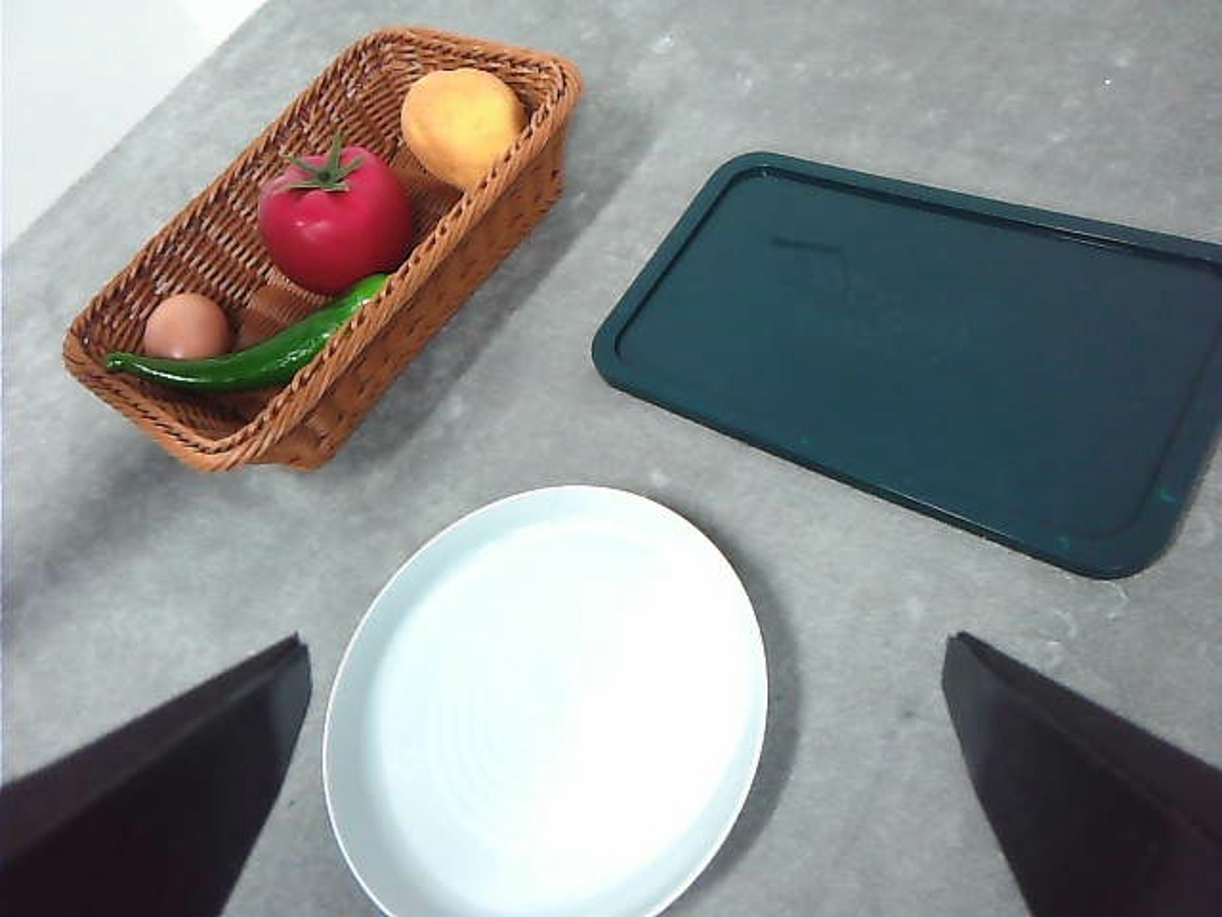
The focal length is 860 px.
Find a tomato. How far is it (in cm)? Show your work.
Location: (337, 209)
Endpoints: (268, 248), (402, 186)
Size in pixels = √((402 - 268)² + (248 - 186)²) = 148 px
True size ≈ 7.9 cm
Depth = focal length × true size / size in pixels = 860 × 7.9 / 148 = 45.9 cm
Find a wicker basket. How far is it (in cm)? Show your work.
Location: (205, 253)
Endpoints: (156, 440), (503, 46)
Size in pixels = √((503 - 156)² + (440 - 46)²) = 525 px
True size ≈ 28.8 cm
Depth = focal length × true size / size in pixels = 860 × 28.8 / 525 = 47.2 cm
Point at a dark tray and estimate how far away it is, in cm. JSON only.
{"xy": [1003, 367], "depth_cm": 36.8}
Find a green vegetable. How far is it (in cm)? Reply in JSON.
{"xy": [273, 362], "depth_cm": 45.9}
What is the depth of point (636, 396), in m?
0.423
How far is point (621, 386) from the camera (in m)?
0.424
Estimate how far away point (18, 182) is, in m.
0.682
